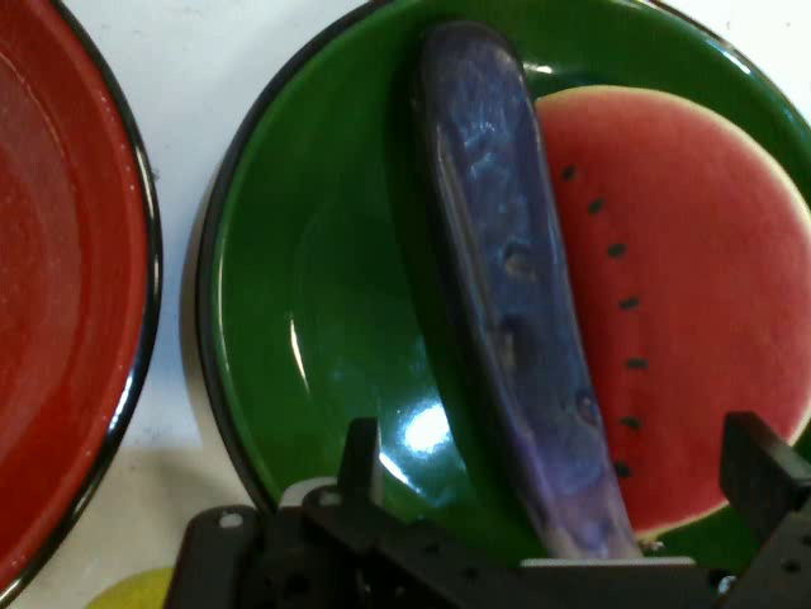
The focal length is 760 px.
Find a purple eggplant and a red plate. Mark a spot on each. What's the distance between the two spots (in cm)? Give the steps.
Purple eggplant: at (502, 260), depth ≈ 22.7 cm
Red plate: at (80, 231), depth ≈ 22.6 cm
Offset in the image plane ≈ 12.4 cm
Depth offset = 22.7 − 22.6 = 0.1 cm
Distance = √(offset in the image plane² + depth offset²) = √(12.4² + 0.1²) = 12.4 cm
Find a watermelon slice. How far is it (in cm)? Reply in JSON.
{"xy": [686, 222], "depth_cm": 23.8}
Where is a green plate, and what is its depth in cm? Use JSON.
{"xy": [322, 329], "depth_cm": 24.5}
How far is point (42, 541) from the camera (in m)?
0.19
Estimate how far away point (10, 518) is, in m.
0.20
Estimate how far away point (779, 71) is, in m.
0.31
